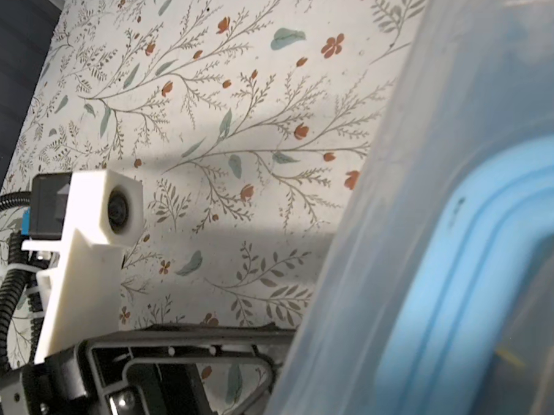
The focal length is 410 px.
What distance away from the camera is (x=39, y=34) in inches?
26.12

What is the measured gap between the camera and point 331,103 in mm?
292

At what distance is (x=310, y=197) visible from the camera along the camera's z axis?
27.3 centimetres

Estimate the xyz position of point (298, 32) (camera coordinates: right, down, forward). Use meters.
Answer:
(0.012, -0.121, 0.332)

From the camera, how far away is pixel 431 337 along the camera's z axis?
0.314ft

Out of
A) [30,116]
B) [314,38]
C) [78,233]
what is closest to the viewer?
[78,233]

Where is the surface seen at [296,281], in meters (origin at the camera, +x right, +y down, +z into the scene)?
(0.010, 0.043, 0.255)

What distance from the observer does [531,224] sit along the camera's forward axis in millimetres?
103

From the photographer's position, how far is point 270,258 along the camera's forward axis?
0.887 feet

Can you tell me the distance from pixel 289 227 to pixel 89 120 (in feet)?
1.064

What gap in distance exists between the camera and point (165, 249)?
32.4 cm

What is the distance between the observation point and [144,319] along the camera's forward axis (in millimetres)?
309

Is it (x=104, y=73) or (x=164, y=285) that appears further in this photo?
(x=104, y=73)

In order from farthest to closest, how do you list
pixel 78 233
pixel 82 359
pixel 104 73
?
pixel 104 73
pixel 78 233
pixel 82 359

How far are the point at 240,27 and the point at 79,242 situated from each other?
0.263 meters

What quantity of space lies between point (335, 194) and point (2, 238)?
18.42 inches

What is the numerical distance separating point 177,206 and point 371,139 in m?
0.157

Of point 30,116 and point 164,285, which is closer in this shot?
point 164,285

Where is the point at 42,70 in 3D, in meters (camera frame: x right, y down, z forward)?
(-0.365, -0.199, 0.606)

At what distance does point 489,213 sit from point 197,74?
1.078 feet

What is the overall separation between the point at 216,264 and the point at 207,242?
0.020 m

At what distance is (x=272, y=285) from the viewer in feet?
0.863

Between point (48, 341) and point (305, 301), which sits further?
point (305, 301)
